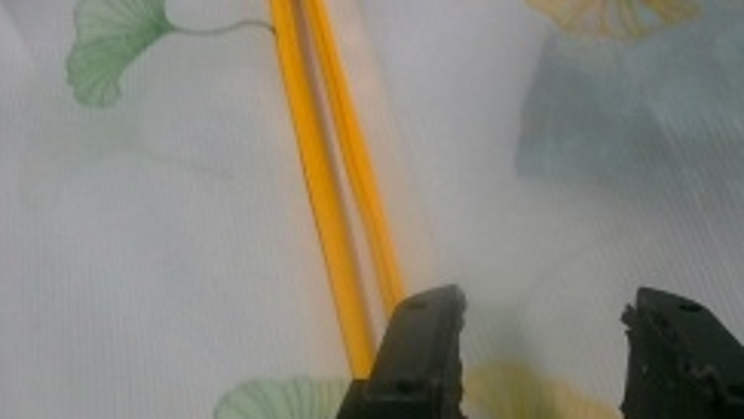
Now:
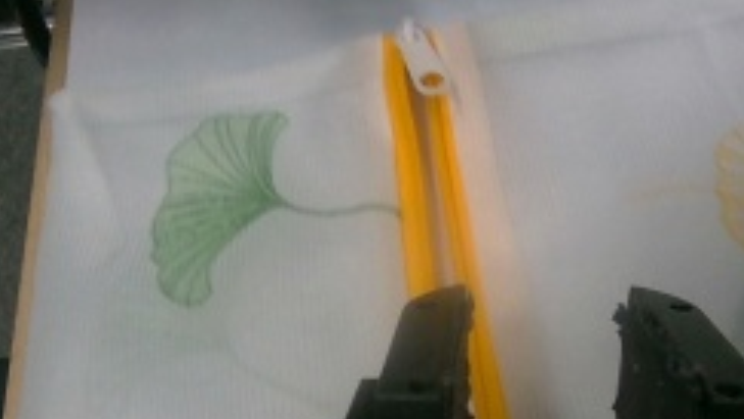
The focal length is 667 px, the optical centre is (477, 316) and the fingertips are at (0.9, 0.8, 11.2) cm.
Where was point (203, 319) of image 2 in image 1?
[117, 116]
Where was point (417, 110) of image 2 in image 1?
out of view
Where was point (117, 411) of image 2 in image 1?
[50, 196]
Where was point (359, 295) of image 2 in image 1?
[246, 88]
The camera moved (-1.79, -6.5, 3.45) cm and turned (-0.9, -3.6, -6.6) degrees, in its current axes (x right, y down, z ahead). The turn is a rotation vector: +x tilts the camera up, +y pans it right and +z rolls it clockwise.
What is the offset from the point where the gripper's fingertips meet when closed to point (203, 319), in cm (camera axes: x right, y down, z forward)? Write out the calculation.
In image 1: (117, 116)
Lens distortion: small
With the camera's turn undone = (117, 116) rotated by (0.9, 3.6, 6.6) degrees = (193, 74)
Parallax in y = 74 − 319 = -245 px
Pixels from centre = 74 − 316 = -242 px
Depth = (focal length × move down − pixels from centre × move ahead) ÷ parallax = (667 × (-6.5) − (-242) × 3.45) ÷ (-245) = (-4335.5 − (-834.9)) ÷ (-245) = -3500.6 ÷ (-245) = 14.3 cm
Right of the camera = (x − centre x) × depth ÷ focal length = (203 − 477) × 14.3 ÷ 667 = -5.9 cm
Down from the camera = (y − centre y) × depth ÷ focal length = (319 − 316) × 14.3 ÷ 667 = 0.1 cm
From the fingertips = (right, down, depth) − fingertips = (-5.9, 0.1, 14.3) − (0.9, 0.8, 11.2) = (-6.8, -0.7, 3.1) cm
Between the fingers? no
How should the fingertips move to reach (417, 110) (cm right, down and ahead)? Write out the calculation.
In image 1: out of view, so can't triangulate
Depth by eye ≈ 16.1 cm
Right of the camera = (x − centre x) × depth ÷ focal length = (417 − 477) × 16.1 ÷ 667 = -1.4 cm
Down from the camera = (y − centre y) × depth ÷ focal length = (110 − 316) × 16.1 ÷ 667 = -5.0 cm
From the fingertips = (right, down, depth) − fingertips = (-1.4, -5.0, 16.1) − (0.9, 0.8, 11.2) = (-2.3, -5.8, 4.9) cm
Between the fingers? no
